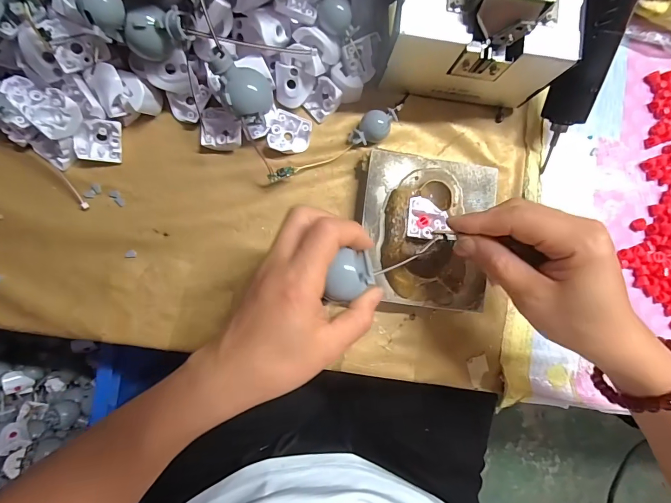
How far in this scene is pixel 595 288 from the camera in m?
0.190

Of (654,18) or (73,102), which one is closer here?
(73,102)

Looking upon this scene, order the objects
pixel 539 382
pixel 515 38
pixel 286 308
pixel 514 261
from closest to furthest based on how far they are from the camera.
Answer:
pixel 286 308
pixel 514 261
pixel 515 38
pixel 539 382

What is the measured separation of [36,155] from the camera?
0.289 m

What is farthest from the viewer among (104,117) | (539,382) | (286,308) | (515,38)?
(539,382)

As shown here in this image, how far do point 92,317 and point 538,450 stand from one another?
1214mm

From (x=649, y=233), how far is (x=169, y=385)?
397mm

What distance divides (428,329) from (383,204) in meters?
0.111

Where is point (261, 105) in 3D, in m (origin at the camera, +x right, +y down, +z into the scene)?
(-0.054, -0.107, 0.269)

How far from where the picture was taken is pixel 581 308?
19.4cm

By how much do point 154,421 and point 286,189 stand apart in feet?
0.611

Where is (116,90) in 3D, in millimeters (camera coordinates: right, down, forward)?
(-158, -117, 266)

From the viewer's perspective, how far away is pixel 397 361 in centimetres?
30.1

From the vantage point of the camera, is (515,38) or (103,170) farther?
(103,170)

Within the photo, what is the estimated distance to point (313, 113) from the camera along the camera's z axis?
0.306 meters

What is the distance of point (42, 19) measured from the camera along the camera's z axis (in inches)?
9.63

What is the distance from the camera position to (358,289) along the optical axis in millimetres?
223

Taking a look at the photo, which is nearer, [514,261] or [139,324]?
[514,261]

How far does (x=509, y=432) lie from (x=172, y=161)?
3.711ft

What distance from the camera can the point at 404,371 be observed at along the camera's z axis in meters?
0.301

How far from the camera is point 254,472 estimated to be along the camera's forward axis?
0.324 metres

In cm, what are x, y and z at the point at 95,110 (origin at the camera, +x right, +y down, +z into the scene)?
(-17.5, -10.3, 26.9)

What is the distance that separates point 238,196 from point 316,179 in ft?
0.213
